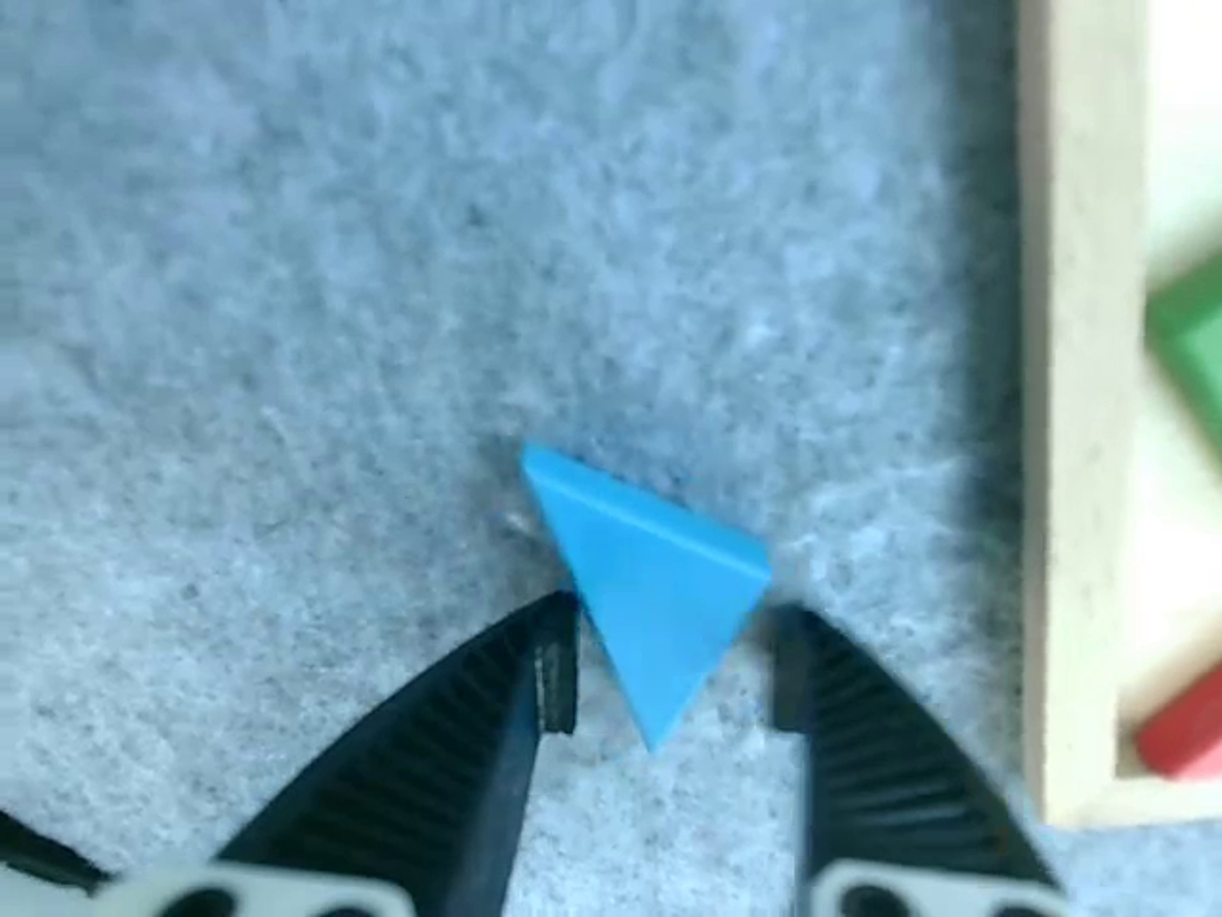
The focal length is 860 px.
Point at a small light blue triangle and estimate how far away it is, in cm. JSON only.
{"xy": [650, 575], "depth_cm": 10.6}
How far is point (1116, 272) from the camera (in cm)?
8.7
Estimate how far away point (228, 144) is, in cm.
9.4
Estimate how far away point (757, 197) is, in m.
0.094
